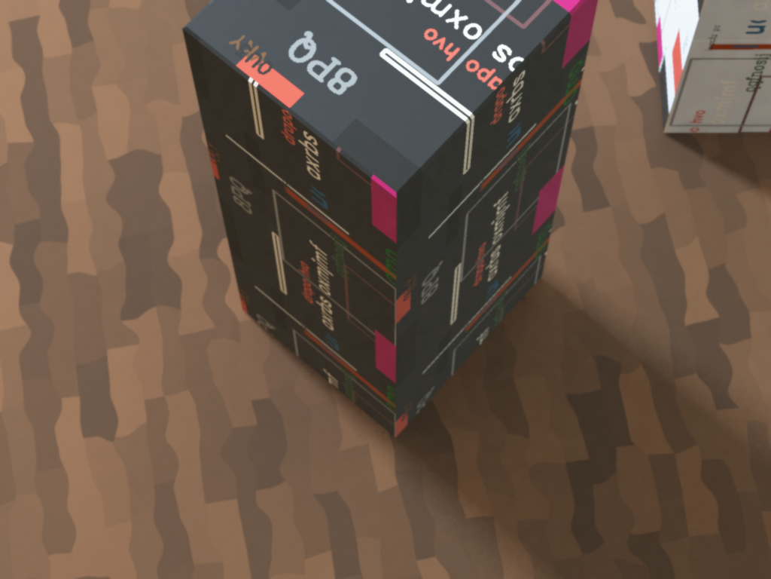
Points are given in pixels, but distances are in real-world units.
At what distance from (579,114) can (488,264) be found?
0.119m

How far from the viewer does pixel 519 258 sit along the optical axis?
1.839 feet

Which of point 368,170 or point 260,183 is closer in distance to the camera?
point 368,170

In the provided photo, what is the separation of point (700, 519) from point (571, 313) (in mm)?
81

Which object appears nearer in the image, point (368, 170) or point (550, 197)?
point (368, 170)

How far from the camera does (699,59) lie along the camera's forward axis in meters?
0.579

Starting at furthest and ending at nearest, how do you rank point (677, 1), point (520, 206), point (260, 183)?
point (677, 1) → point (520, 206) → point (260, 183)

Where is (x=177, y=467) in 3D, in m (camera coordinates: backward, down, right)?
(-0.583, 0.058, -0.068)

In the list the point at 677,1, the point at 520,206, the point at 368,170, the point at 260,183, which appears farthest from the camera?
the point at 677,1

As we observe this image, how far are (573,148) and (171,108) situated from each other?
0.469ft

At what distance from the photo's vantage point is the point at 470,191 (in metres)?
0.461

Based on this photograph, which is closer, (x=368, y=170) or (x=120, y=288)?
(x=368, y=170)

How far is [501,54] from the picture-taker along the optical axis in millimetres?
426

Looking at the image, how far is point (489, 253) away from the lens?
20.62 inches

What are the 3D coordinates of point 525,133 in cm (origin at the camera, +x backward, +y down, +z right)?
(-46.8, -4.1, 3.7)

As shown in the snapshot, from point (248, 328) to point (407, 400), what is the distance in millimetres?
69

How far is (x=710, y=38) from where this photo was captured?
56.7cm

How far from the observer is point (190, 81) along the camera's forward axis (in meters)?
0.637

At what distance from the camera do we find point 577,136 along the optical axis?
628 mm

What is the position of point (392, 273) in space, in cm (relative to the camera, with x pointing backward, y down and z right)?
(-45.7, -0.4, 0.2)

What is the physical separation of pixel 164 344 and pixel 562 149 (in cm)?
16.3

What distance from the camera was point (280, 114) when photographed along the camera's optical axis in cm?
42.6

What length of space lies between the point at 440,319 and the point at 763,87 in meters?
0.151
